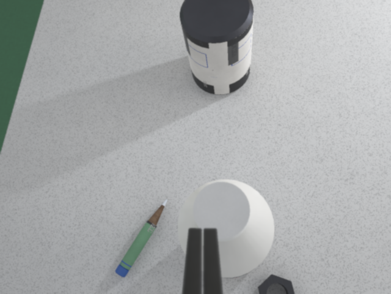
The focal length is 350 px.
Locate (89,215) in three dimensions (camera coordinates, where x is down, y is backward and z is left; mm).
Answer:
(79, -400, 121)

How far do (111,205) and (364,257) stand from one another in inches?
10.83

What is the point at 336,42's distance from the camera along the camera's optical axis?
1.456ft

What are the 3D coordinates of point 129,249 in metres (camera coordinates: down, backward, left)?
(0.108, -0.372, 0.070)

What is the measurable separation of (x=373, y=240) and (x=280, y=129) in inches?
5.98

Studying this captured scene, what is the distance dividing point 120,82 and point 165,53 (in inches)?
2.79

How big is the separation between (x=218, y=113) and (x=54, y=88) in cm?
22.2

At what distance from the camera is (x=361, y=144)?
394mm

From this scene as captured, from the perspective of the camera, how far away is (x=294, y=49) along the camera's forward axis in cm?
44.7

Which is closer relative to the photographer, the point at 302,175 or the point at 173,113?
the point at 302,175

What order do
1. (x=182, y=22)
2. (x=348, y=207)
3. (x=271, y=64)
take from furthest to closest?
(x=271, y=64)
(x=348, y=207)
(x=182, y=22)

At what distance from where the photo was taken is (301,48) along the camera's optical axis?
447 mm

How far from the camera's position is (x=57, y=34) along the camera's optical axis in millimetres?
500

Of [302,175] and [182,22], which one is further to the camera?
[302,175]

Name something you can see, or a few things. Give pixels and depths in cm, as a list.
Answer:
- can [218, 42]: 33.7 cm
- bottle [229, 223]: 18.1 cm
- marker [139, 242]: 37.1 cm

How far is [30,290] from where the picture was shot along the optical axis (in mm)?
378

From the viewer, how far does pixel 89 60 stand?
1.566 ft

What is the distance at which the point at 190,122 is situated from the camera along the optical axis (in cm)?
42.7
